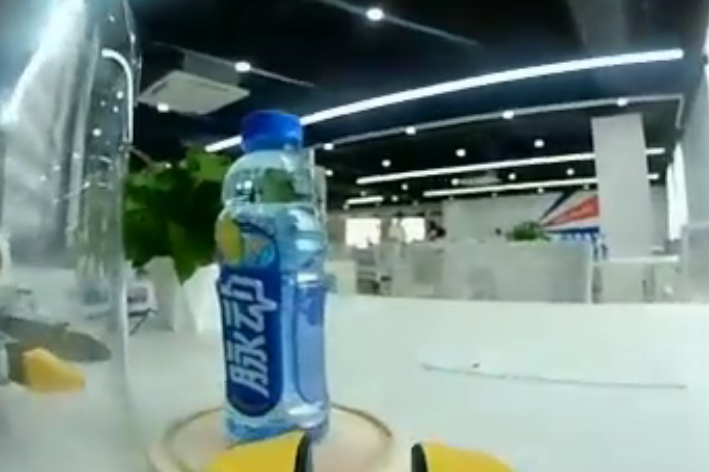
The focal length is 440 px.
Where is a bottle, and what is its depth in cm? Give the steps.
Position in the image: (271, 229)
Opposite edges: (219, 277), (325, 274)
Span in pixels = √((325 − 219)² + (277 − 274)²) = 106 px
Real span ≈ 6.3 cm
Depth = focal length × real span ÷ span in pixels = 440 × 6.3 ÷ 106 = 26.2 cm
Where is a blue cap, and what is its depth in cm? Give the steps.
Position in the image: (267, 129)
Opposite edges: (242, 130), (302, 130)
Span in pixels = 302 − 242 = 60 px
Real span ≈ 3.8 cm
Depth = focal length × real span ÷ span in pixels = 440 × 3.8 ÷ 60 = 27.9 cm
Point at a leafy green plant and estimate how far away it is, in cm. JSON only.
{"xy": [173, 198], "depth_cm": 63.0}
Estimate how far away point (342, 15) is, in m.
3.224
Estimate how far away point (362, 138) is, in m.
5.170
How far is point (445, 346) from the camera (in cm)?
60.1
